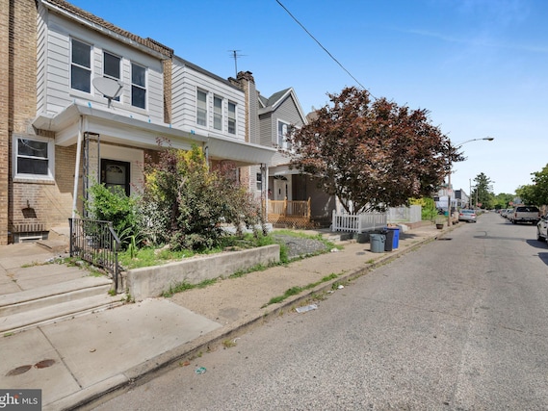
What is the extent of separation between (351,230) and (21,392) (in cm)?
1304

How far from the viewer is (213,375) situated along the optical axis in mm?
3237

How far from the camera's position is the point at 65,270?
5901 millimetres

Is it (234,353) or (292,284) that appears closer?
(234,353)

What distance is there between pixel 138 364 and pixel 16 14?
11.6 meters

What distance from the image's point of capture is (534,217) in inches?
1236

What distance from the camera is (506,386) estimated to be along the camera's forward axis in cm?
291

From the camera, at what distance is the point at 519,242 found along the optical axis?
49.9 ft

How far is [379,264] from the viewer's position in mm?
9238

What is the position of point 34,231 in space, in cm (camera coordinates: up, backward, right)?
(-76, -912, -702)

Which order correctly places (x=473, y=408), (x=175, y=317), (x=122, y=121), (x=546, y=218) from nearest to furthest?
(x=473, y=408) → (x=175, y=317) → (x=122, y=121) → (x=546, y=218)

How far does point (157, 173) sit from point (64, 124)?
427 cm

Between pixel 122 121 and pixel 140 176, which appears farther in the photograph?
pixel 140 176

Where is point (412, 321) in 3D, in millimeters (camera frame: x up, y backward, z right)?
(-1778, -4561, 2121)

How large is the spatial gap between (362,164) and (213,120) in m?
7.14

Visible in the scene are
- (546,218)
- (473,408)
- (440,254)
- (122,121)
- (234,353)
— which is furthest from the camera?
(546,218)

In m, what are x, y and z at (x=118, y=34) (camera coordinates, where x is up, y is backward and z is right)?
(6.08, -10.92, -5.48)

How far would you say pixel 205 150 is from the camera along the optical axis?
445 inches

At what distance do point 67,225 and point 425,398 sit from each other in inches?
421

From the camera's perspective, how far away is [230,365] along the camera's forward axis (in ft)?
11.3

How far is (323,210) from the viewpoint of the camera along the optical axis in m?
20.1

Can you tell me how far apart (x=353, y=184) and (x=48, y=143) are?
11.5 m

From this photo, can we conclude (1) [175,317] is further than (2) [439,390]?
Yes
